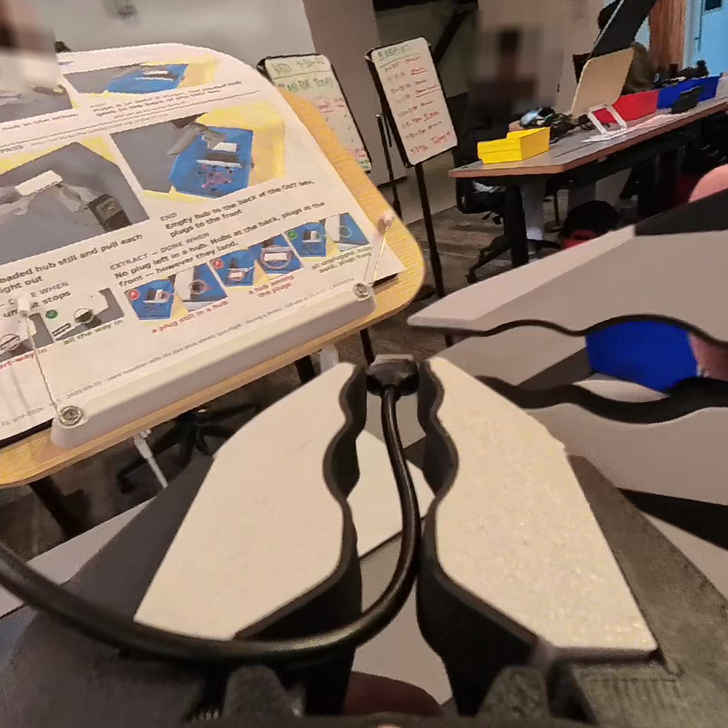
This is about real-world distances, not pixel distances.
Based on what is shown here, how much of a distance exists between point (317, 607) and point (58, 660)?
3.1cm

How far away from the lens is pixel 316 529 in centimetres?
7.7

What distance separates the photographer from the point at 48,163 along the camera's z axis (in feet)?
1.208

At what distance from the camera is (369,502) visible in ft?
1.366

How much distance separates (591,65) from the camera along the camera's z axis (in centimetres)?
227.4

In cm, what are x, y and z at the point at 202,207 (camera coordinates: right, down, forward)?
(-11.2, -10.7, 37.6)

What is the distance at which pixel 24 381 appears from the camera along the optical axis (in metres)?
0.298

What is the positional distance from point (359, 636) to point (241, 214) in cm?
35.0

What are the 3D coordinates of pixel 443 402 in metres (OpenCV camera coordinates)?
(0.017, 0.009, 0.108)

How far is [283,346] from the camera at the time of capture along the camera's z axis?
1.099 feet

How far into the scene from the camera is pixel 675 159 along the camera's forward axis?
2913 millimetres

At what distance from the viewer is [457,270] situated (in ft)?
11.947

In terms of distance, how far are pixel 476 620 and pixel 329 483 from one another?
0.034 meters

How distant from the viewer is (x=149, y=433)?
100.93 inches

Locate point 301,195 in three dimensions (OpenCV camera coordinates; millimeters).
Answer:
(-45, -124, 397)

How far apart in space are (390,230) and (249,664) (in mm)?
374
